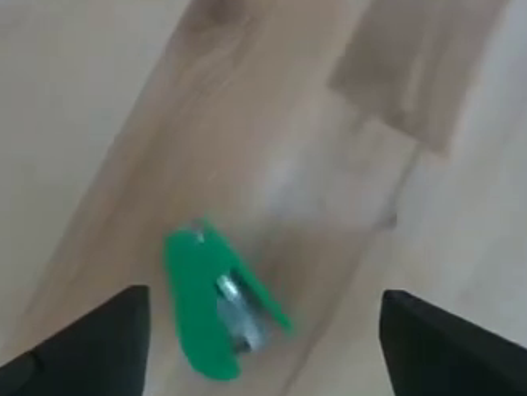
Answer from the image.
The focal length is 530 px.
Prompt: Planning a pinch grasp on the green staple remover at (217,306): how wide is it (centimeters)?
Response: 2.5 cm.

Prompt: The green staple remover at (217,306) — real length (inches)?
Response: 1.4 in.

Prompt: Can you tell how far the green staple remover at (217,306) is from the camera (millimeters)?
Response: 139 mm.

